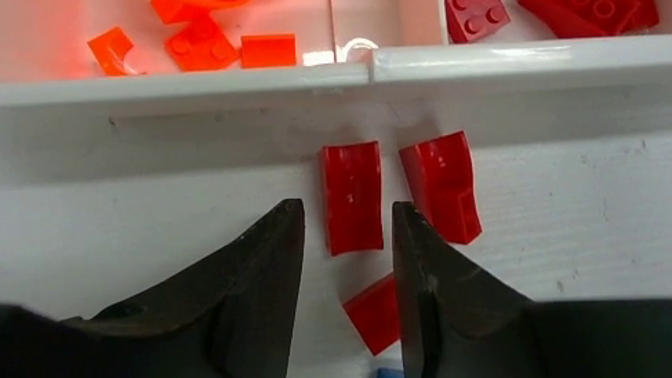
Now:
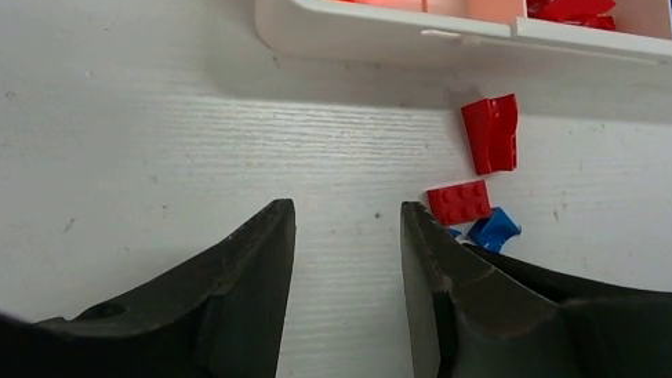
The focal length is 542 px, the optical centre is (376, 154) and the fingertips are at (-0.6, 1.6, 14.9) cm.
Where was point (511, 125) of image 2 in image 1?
[462, 177]
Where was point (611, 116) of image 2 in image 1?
[660, 126]
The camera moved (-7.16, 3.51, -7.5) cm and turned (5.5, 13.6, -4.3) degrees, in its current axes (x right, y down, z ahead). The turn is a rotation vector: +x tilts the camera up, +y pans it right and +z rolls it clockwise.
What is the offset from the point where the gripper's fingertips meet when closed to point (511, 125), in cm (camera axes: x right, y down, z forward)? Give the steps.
Same point in image 1: (462, 177)
Lens distortion: small
Without the rotation = (462, 177) rotated by (-5.5, -13.6, 4.3) degrees = (329, 231)
Parallax in x = 329 - 511 = -182 px
Pixels from centre = 329 - 376 = -47 px
Depth = (focal length × move right - pixels from centre × move ahead) / parallax = (542 × (-7.16) - (-47) × (-7.5)) / (-182) = (-3880.72 - 352.5) / (-182) = -4233.22 / (-182) = 23.3 cm
Right of the camera = (x - centre x) × depth / focal length = (511 - 376) × 23.3 / 542 = 5.8 cm
Down from the camera = (y - centre y) × depth / focal length = (125 - 154) × 23.3 / 542 = -1.2 cm
Offset = (right, down, depth) - fingertips = (5.8, -1.2, 23.3) - (-0.6, 1.6, 14.9) = (6.4, -2.8, 8.4) cm
Between the fingers? no
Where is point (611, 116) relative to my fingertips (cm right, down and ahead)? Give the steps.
Same point in image 1: (660, 126)
Lens distortion: small
Without the rotation = (660, 126) rotated by (-5.5, -13.6, 4.3) degrees = (511, 193)
Parallax in x = 511 - 611 = -100 px
Pixels from centre = 511 - 376 = 135 px
Depth = (focal length × move right - pixels from centre × move ahead) / parallax = (542 × (-7.16) - 135 × (-7.5)) / (-100) = (-3880.72 - (-1012.5)) / (-100) = -2868.22 / (-100) = 28.7 cm
Right of the camera ≈ 12.6 cm
Down from the camera ≈ -2.0 cm
Offset = (right, down, depth) - fingertips = (12.6, -2.0, 28.7) - (-0.6, 1.6, 14.9) = (13.2, -3.6, 13.8) cm
Between the fingers? no
